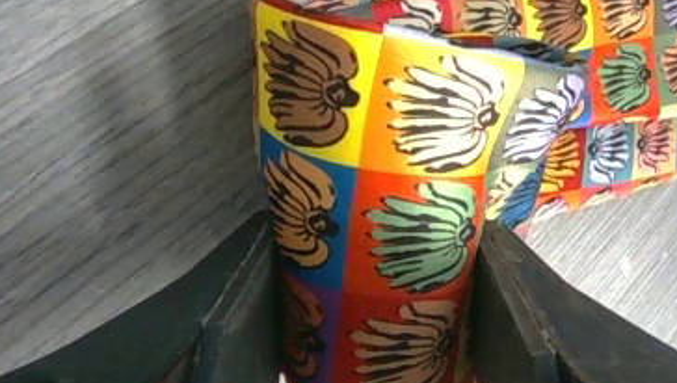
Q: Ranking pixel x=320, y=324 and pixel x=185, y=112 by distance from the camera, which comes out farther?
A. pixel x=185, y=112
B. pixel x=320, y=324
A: A
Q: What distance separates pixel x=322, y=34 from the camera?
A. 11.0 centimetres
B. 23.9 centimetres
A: A
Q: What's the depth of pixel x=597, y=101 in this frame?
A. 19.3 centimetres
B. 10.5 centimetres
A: A
